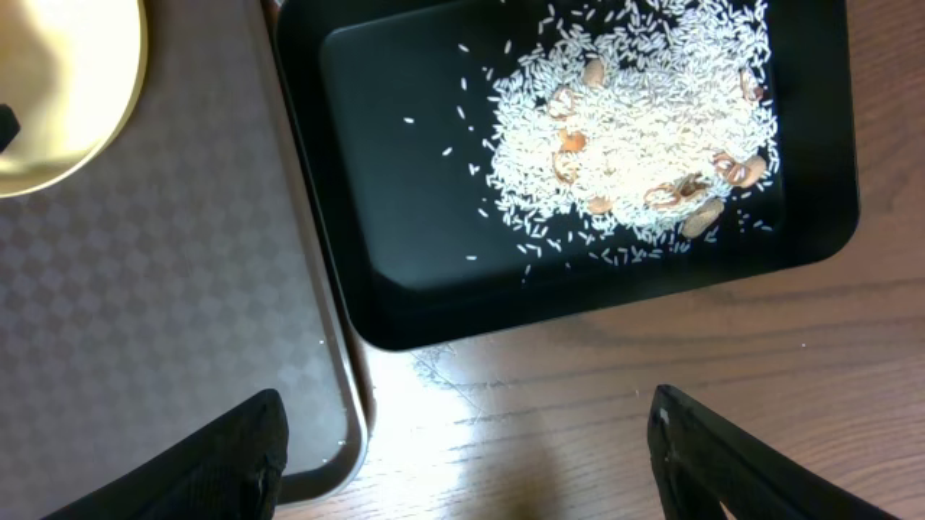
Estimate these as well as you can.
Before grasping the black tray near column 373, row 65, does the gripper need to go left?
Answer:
Yes.
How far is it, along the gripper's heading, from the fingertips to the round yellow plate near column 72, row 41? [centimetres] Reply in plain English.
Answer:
The fingertips would draw level with the round yellow plate near column 72, row 41 after a forward move of 20.7 centimetres.
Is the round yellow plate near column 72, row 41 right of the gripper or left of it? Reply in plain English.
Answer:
Relative to my fingers, the round yellow plate near column 72, row 41 is on my left.
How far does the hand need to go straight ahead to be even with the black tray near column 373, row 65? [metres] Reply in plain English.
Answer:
Along the tool axis, the black tray near column 373, row 65 sits beyond the tool tip by 0.211 metres.
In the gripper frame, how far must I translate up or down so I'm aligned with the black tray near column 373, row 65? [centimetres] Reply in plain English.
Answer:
For the arm to point straight at the black tray near column 373, row 65, its up/down shift in the gripper frame is 6.0 centimetres up.
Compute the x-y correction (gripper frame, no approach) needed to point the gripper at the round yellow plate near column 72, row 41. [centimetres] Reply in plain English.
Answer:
In the gripper frame, pointing the fingers straight at the round yellow plate near column 72, row 41 calls for a shift of 21.3 centimetres left and 7.3 centimetres up.
